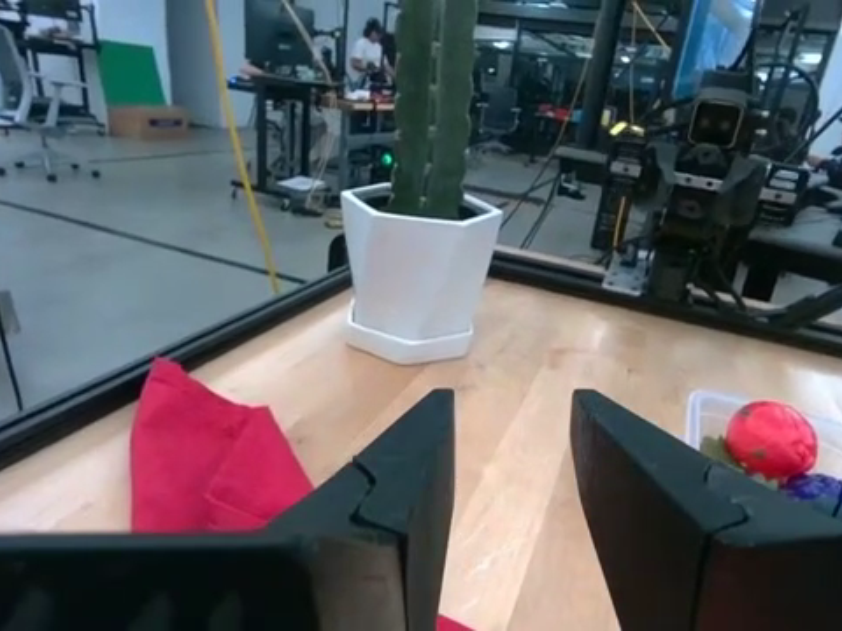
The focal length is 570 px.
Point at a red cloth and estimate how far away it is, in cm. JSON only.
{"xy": [218, 474], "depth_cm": 32.3}
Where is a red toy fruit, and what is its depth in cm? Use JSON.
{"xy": [770, 435], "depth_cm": 36.2}
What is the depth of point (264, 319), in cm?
53.2
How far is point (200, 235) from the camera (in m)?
3.641
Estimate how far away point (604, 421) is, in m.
0.089
